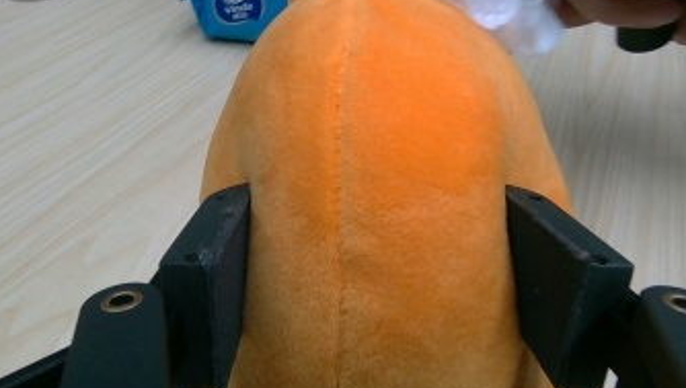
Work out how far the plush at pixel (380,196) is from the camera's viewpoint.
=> approximately 7.5 centimeters
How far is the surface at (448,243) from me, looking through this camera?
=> approximately 7.5 centimeters
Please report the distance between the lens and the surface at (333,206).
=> approximately 7.5 centimeters
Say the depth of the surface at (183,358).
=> approximately 6.7 centimeters
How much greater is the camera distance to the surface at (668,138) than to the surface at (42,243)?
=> approximately 7.0 centimeters
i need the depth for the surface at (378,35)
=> approximately 8.9 centimeters
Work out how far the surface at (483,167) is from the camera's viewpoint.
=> approximately 8.5 centimeters
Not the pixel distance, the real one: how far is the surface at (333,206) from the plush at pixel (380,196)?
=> approximately 0.8 centimeters
